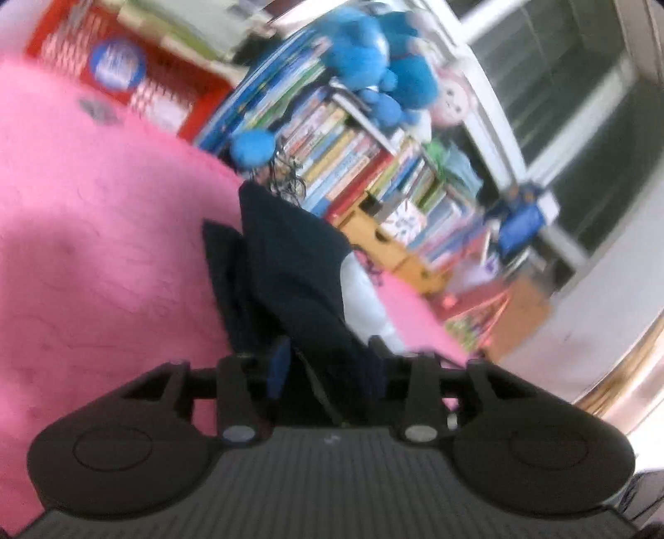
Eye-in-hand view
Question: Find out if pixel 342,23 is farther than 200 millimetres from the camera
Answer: Yes

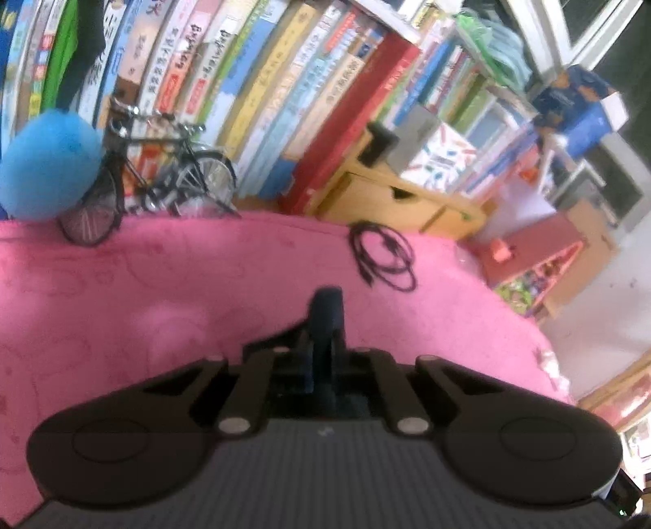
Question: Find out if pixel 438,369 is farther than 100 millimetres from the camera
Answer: No

